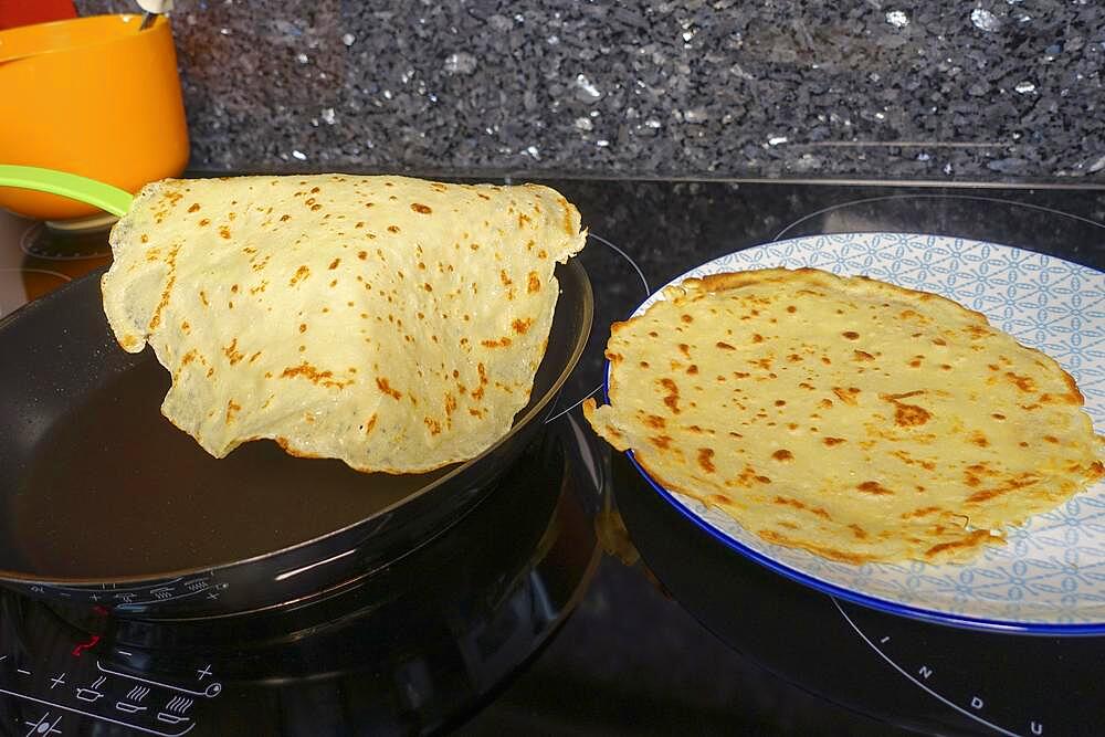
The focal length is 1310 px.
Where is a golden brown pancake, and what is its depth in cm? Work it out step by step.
Pixel: (341, 311)
Edge pixels: (106, 301), (550, 317)
Size in the image = √((550 − 106)² + (317 − 301)²) = 444 px
Physical size ≈ 23.0 cm
Depth = focal length × physical size / size in the image = 1310 × 23.0 / 444 = 67.9 cm
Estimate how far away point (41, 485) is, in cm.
67.4
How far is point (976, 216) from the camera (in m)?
0.867
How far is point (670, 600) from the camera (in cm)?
60.2
